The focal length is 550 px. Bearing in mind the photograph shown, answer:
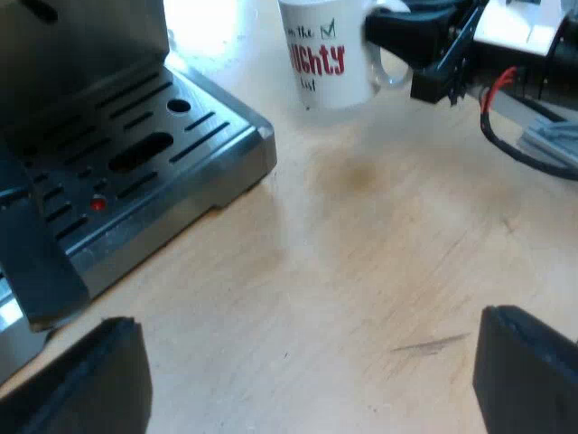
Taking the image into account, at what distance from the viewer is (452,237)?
491 millimetres

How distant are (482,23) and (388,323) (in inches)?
8.81

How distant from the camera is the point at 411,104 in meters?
0.60

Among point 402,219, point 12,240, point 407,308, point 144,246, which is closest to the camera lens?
point 12,240

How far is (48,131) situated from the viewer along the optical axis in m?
0.40

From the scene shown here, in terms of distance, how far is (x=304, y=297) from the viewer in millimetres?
422

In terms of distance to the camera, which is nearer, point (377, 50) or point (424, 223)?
point (377, 50)

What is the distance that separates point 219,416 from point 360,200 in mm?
231

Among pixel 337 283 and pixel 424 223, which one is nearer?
pixel 337 283

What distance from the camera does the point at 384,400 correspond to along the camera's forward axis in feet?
1.26

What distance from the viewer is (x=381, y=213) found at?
19.35 inches

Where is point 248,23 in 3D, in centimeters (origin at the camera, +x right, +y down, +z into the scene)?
(-5.4, -23.6, 62.9)

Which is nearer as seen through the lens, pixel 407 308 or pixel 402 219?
pixel 407 308

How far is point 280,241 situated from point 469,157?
9.29 inches

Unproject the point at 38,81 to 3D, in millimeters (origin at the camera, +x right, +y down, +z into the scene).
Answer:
(-180, -104, 387)

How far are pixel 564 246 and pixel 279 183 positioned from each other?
0.27 meters

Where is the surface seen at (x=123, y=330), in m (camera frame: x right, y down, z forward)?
(-0.034, 0.019, 0.107)

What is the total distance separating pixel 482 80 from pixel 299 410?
266mm

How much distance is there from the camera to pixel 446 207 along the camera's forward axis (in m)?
0.51

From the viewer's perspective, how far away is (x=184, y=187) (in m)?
0.40

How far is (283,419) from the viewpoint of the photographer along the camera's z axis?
36.2 cm

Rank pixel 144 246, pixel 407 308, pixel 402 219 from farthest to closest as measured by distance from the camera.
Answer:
1. pixel 402 219
2. pixel 407 308
3. pixel 144 246

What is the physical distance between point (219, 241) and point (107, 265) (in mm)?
102
